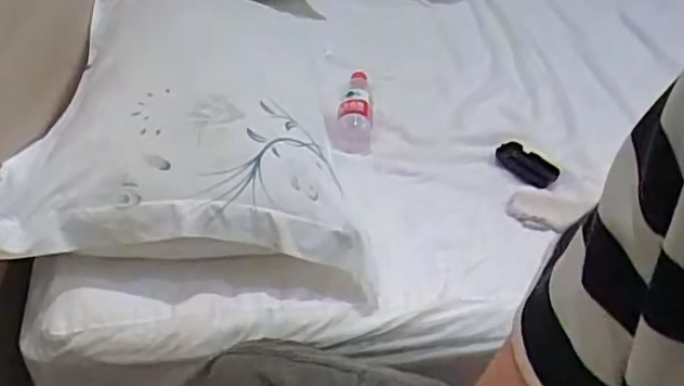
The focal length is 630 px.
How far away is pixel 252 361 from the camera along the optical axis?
0.670 meters

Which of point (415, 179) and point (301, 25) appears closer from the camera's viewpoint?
point (415, 179)

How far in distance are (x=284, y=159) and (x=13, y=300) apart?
47.5 centimetres

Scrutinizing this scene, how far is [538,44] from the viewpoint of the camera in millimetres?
1525

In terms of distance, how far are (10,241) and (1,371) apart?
35.2 cm

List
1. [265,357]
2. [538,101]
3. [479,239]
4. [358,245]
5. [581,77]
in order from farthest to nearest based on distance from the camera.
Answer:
[581,77] → [538,101] → [479,239] → [358,245] → [265,357]

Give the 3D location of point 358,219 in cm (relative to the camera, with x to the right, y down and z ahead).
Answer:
(2.4, 3.8, 89.6)

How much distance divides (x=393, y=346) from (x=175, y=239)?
294 millimetres

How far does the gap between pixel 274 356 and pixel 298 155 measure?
0.258 m

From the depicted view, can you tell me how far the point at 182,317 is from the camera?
29.14 inches

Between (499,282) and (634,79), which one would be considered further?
(634,79)

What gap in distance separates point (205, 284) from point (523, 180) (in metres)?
0.549

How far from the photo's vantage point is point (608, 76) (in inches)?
59.92

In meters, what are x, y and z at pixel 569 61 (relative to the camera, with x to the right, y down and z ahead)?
(0.551, -0.318, 1.529)

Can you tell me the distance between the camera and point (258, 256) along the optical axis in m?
0.789

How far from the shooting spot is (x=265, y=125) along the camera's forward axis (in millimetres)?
832

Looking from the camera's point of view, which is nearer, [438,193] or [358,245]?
[358,245]

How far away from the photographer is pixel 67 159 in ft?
2.564

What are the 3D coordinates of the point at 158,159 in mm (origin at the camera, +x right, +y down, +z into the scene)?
(-219, -39, 755)

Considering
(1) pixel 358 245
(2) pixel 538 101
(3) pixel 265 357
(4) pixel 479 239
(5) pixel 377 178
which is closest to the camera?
(3) pixel 265 357

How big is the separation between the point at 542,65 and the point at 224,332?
3.447ft

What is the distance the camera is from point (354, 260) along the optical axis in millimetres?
780

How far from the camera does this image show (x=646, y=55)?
1591mm
